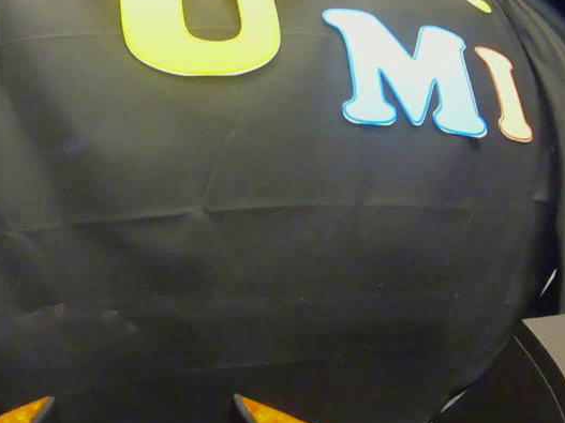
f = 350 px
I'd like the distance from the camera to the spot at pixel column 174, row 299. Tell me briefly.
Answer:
The camera is separated from the spot at pixel column 174, row 299 by 61.0 centimetres.
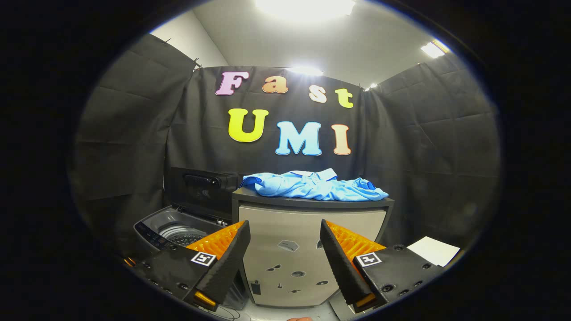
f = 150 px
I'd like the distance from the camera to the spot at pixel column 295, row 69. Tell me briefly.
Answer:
The camera is separated from the spot at pixel column 295, row 69 by 119.7 centimetres.
